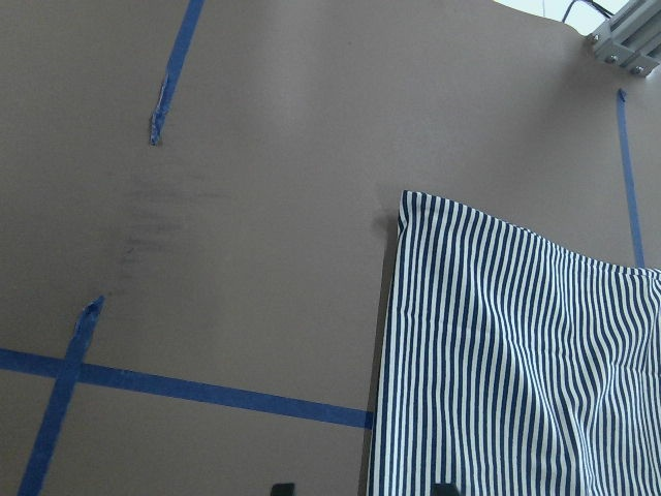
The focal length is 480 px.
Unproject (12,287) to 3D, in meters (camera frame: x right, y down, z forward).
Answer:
(-0.172, 0.020, 0.259)

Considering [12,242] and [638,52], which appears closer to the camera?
[12,242]

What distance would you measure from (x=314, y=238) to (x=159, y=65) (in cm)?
16.1

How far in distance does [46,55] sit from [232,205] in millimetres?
155

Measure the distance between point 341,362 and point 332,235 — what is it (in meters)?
0.085

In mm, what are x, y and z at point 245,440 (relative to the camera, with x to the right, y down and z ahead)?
(-48, 106, 268)

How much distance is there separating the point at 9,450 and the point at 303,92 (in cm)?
28.6

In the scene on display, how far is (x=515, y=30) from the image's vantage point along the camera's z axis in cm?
46.1

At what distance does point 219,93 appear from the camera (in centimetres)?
33.9

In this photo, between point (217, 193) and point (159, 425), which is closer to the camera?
point (159, 425)

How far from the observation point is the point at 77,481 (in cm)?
23.8

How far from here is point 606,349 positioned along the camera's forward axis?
1.182ft

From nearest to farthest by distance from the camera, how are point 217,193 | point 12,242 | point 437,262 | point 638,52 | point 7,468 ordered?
point 7,468 < point 12,242 < point 217,193 < point 437,262 < point 638,52

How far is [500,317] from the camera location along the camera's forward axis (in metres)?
0.335

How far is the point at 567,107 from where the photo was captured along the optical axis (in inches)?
17.48

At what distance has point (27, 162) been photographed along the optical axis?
283 mm

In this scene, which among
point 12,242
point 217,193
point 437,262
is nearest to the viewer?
point 12,242

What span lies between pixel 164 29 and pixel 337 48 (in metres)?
0.131

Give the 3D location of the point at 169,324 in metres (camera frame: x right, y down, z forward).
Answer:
(-0.093, 0.043, 0.277)

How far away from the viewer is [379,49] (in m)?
0.399

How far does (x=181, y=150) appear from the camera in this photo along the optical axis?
12.42 inches

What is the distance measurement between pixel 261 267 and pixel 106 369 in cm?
10.5

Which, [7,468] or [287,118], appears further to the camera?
[287,118]
